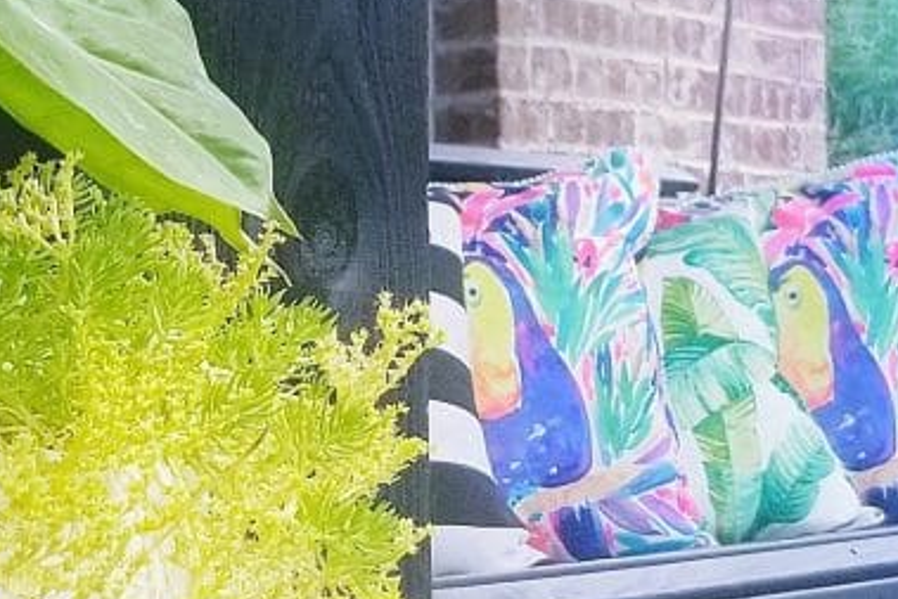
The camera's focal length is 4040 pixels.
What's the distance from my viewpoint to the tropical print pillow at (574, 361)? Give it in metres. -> Estimated at 4.320 metres.
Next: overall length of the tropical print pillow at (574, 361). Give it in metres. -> Probably 0.411 metres.
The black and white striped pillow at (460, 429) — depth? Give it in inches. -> Around 158.6 inches.
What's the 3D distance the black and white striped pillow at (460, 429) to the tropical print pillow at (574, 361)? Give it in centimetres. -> About 32.7 centimetres, straight-line.
